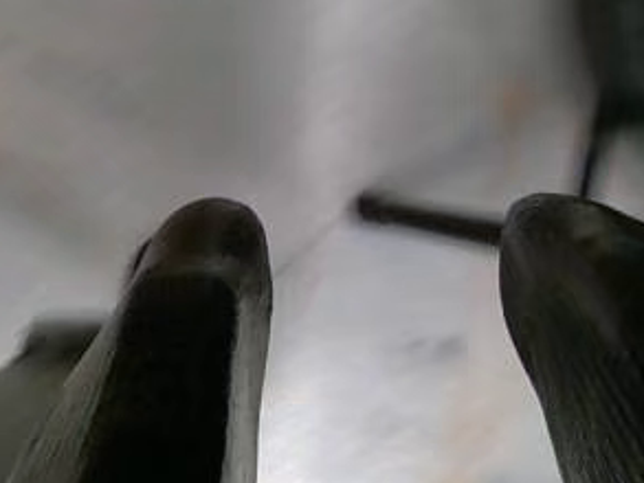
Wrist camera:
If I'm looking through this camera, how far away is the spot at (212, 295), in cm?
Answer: 7.3 cm
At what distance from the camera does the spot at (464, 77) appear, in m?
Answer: 0.639 m
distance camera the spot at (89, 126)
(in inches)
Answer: 24.7 in
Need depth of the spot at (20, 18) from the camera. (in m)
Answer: 0.618 m
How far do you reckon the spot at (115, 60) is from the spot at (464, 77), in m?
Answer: 0.252 m
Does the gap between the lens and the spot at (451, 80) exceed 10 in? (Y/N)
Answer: Y
